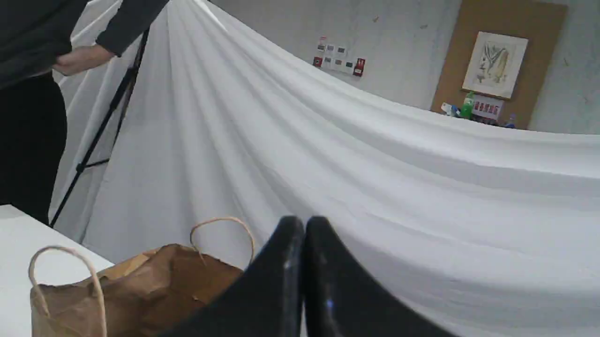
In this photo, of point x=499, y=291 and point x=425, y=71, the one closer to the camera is point x=499, y=291.
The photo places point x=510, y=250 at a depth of 1122 millimeters.
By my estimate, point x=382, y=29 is 3733 millimeters from the camera.
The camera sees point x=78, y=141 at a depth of 1862 millimeters.
